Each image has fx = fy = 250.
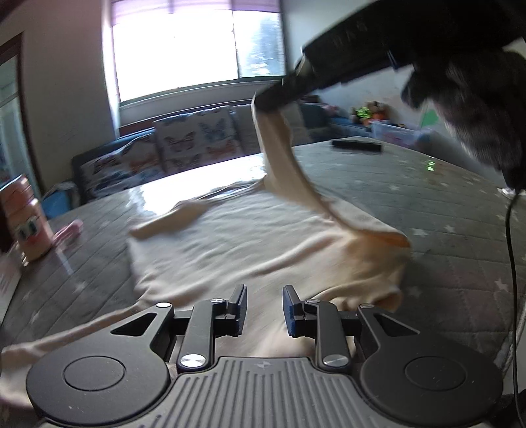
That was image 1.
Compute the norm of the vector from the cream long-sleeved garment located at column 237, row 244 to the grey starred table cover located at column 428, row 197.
35 centimetres
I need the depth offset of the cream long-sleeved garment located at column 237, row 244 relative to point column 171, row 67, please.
-179 centimetres
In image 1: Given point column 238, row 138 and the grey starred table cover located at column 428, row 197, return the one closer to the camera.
the grey starred table cover located at column 428, row 197
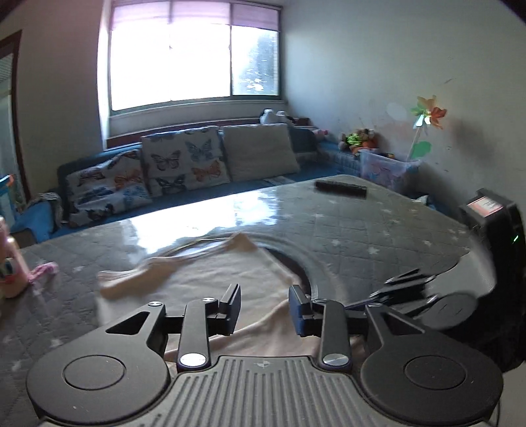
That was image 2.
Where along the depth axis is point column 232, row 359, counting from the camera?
6 centimetres
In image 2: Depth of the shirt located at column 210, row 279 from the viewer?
36 centimetres
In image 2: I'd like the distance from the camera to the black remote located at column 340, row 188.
70 centimetres
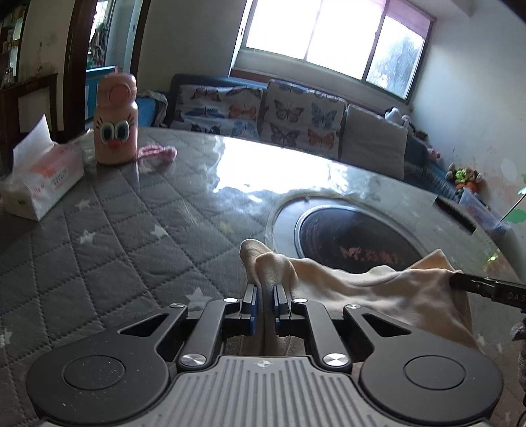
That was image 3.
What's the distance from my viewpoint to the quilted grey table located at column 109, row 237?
23 centimetres
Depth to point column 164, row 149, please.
37 centimetres
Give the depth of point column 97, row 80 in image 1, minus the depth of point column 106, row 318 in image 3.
114 centimetres
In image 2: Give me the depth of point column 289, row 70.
251 centimetres
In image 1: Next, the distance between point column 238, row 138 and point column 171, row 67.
135 centimetres
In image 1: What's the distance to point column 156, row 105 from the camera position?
210 centimetres
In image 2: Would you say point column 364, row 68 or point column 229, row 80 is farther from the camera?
point column 229, row 80
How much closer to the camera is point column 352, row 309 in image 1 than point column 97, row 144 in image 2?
132 centimetres
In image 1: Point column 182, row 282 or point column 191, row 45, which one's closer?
point column 182, row 282
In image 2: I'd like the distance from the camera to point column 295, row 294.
12 centimetres
